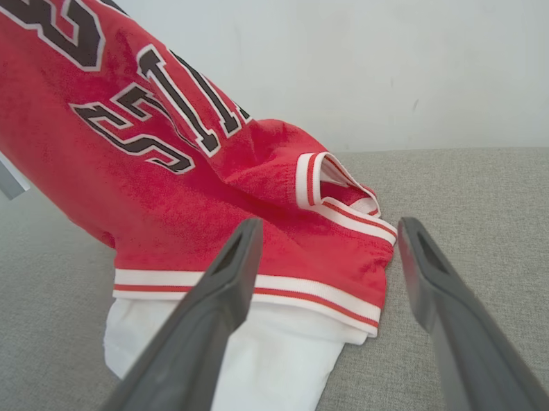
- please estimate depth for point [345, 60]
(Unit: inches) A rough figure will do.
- 19 inches from the camera.
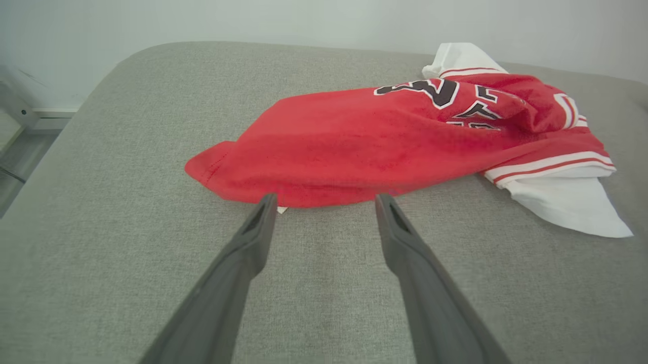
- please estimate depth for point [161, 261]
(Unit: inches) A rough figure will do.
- 7 inches from the camera.
